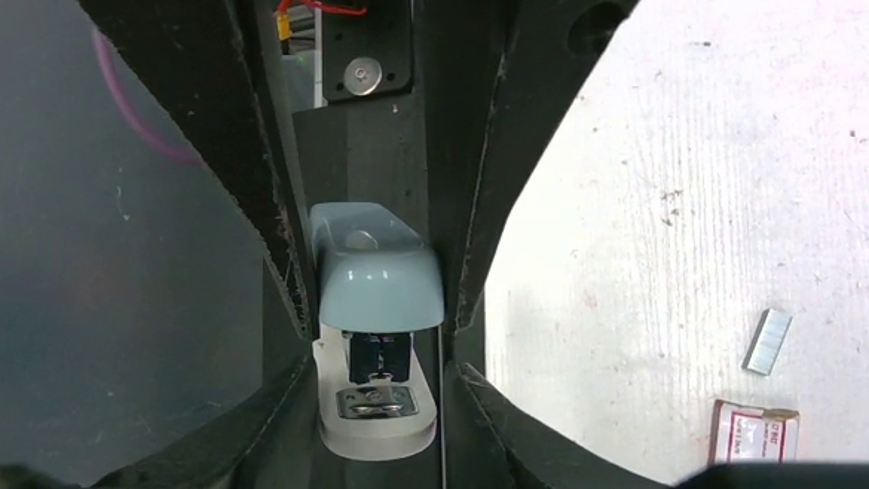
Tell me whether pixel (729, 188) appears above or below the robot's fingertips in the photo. above
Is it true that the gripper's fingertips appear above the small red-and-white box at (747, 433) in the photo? yes
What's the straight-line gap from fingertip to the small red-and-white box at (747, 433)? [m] 0.269m
